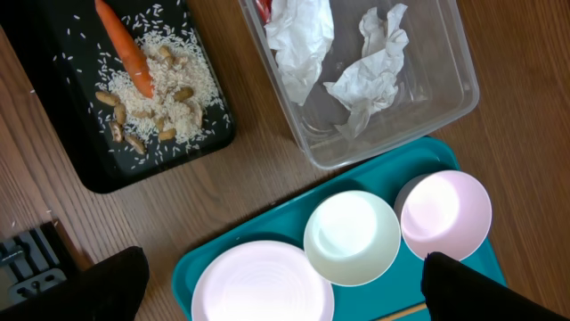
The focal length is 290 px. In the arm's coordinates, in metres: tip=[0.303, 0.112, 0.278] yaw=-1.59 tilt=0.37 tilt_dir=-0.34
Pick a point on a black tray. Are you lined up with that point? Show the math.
Black tray: pixel (36, 20)
Spot straight below the gripper: (258, 163)
Gap right in the picture ≈ -0.253 m
Gap up in the picture ≈ 0.166 m
Picture right, in the arm's axes = (cos(yaw), sin(yaw)) = (cos(-1.59), sin(-1.59)) = (-0.019, -1.000)
Picture up, in the arm's axes = (-sin(yaw), cos(yaw)) = (1.000, -0.019)
Move = gap right × picture right + gap up × picture up = -0.253 × (-0.019, -1.000) + 0.166 × (1.000, -0.019) = (0.171, 0.250) m
Goal = tip + move = (0.303, 0.112) + (0.171, 0.250) = (0.474, 0.362) m
Length of the move = √(0.171² + 0.250²) = 0.303 m
Lined up (within 0.02 m)? 0.303 ≥ 0.02, so no
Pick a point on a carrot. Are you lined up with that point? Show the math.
Carrot: pixel (134, 58)
Spot straight below the gripper: (258, 163)
Gap right in the picture ≈ -0.139 m
Gap up in the picture ≈ 0.122 m
Picture right, in the arm's axes = (cos(yaw), sin(yaw)) = (cos(-1.59), sin(-1.59)) = (-0.019, -1.000)
Picture up, in the arm's axes = (-sin(yaw), cos(yaw)) = (1.000, -0.019)
Move = gap right × picture right + gap up × picture up = -0.139 × (-0.019, -1.000) + 0.122 × (1.000, -0.019) = (0.125, 0.137) m
Goal = tip + move = (0.303, 0.112) + (0.125, 0.137) = (0.428, 0.249) m
Length of the move = √(0.125² + 0.137²) = 0.185 m
Lined up (within 0.02 m)? 0.185 ≥ 0.02, so no
